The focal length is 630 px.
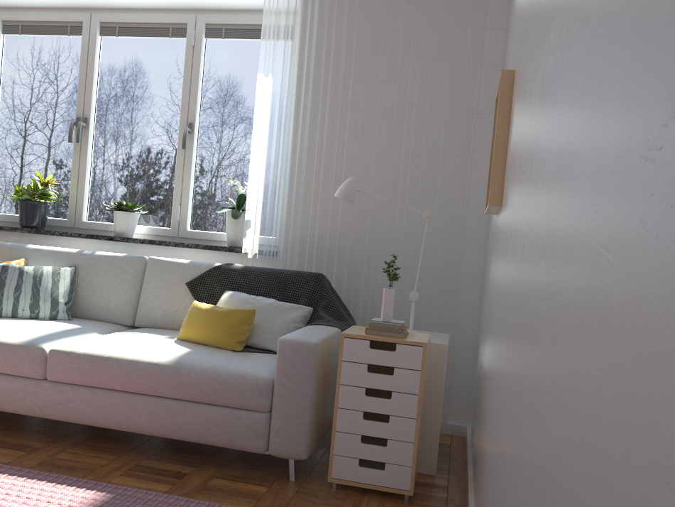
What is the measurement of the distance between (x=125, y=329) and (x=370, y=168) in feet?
5.37

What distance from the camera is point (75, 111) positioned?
431 cm

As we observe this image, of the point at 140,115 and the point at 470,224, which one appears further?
the point at 140,115

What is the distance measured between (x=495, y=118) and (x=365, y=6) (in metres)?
1.26

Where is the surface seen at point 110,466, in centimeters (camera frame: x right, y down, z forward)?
(-94, 88, 257)

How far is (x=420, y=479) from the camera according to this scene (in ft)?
9.06

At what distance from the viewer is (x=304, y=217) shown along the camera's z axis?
11.9 feet

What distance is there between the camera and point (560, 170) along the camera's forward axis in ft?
3.03

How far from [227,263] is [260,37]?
1464 mm

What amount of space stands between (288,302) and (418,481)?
113 cm

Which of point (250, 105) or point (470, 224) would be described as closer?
point (470, 224)

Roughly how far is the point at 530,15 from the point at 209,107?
8.76 ft

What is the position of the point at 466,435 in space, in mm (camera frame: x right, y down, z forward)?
(701, 988, 3404)

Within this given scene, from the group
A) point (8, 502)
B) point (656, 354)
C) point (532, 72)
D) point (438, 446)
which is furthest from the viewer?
point (438, 446)

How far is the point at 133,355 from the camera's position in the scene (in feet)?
8.96

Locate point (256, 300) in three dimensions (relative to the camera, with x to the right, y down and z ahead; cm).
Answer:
(-41, 24, 318)

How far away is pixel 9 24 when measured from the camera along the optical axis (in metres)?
4.39

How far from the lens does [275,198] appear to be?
3.67m

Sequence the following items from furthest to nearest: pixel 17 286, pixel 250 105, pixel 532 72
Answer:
pixel 250 105 > pixel 17 286 > pixel 532 72

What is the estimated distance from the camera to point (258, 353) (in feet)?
9.61

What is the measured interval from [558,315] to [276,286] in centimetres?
263

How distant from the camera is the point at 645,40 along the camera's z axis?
0.51 m

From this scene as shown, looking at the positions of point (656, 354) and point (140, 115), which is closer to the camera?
point (656, 354)
